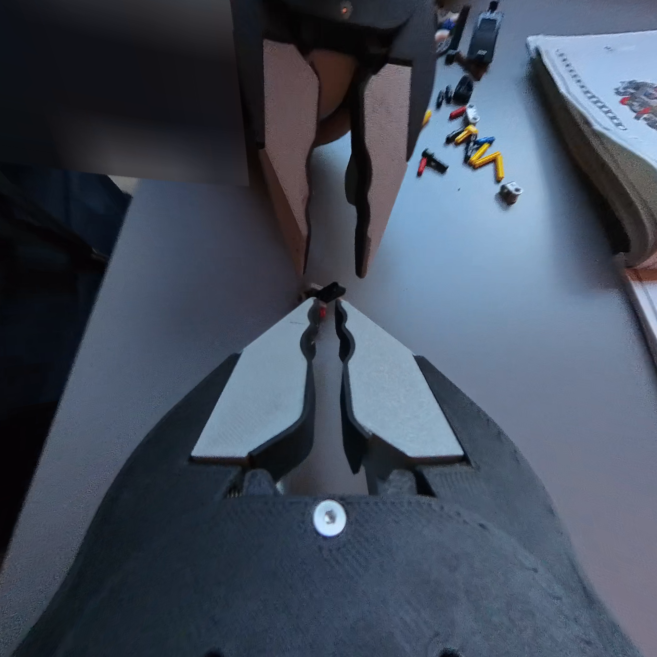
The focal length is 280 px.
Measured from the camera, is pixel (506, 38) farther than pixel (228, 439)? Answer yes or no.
yes

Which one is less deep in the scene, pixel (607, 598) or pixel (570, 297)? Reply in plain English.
For pixel (607, 598) versus pixel (570, 297), closer to the camera is pixel (607, 598).

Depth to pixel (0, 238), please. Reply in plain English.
Pixel (0, 238) appears at a camera distance of 17.2 cm.

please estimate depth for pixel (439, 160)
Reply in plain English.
The range from the camera to pixel (439, 160) is 22.2 cm.

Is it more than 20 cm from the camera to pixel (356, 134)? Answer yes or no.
no

